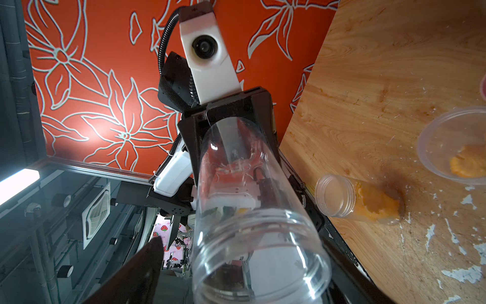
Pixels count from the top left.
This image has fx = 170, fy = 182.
* **sideways move to the emptied jar at pixel column 348, row 197 (mm; use signs: + is right):** 163
